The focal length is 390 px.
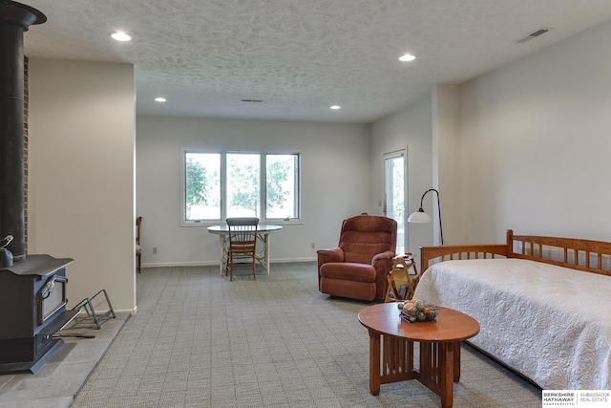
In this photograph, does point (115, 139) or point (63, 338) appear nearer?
point (63, 338)

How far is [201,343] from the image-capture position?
327 cm

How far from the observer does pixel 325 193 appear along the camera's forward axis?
748cm

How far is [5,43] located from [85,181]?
1450mm

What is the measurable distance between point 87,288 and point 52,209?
858 millimetres

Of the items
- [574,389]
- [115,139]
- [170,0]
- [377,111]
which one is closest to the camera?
[574,389]

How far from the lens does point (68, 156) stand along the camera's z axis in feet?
12.7

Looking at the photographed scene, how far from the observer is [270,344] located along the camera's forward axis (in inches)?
128

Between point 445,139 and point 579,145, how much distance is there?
5.42 ft

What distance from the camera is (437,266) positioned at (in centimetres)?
349

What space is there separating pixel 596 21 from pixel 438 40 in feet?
3.86

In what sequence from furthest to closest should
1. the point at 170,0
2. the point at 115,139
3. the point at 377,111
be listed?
the point at 377,111
the point at 115,139
the point at 170,0

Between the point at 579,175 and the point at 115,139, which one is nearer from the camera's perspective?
the point at 579,175

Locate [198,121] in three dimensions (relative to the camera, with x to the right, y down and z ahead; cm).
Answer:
(-191, -146, 689)

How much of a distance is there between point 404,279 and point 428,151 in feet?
6.91

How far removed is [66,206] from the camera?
152 inches

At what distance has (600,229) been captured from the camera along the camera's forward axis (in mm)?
3131

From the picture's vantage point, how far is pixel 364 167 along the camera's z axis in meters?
7.65

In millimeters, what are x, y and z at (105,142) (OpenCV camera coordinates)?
(-2024, -618, 3916)

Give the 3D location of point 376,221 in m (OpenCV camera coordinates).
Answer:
(0.93, 0.23, 5.08)

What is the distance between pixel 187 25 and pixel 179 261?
4.62 metres

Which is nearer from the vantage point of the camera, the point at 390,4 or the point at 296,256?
the point at 390,4

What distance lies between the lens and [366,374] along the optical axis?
2.67 metres
